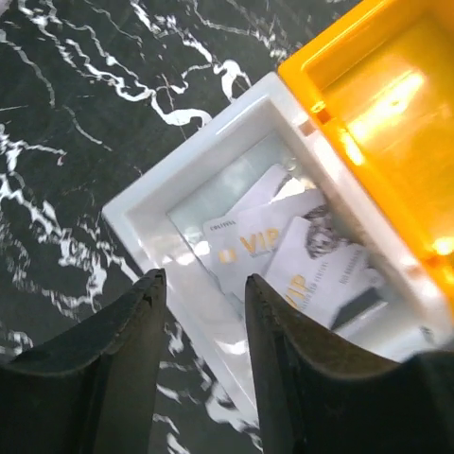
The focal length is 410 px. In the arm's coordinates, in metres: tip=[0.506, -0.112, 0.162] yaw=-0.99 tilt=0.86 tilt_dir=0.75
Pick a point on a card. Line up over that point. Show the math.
Card: pixel (241, 234)
Where the gripper would land: (245, 248)
Error right in the picture ≈ -0.004 m
Error up in the picture ≈ 0.011 m
Picture right, in the arm's axes = (cos(yaw), sin(yaw)) = (cos(-0.99), sin(-0.99)) = (0.549, -0.836)
Picture up, in the arm's axes = (-sin(yaw), cos(yaw)) = (0.836, 0.549)
Move = error right × picture right + error up × picture up = -0.004 × (0.549, -0.836) + 0.011 × (0.836, 0.549) = (0.007, 0.009) m
Target = tip + move = (0.506, -0.112) + (0.007, 0.009) = (0.513, -0.103) m
Distance to move = √(0.007² + 0.009²) = 0.011 m
Lined up before the move (within 0.02 m)? 0.011 < 0.02, so yes
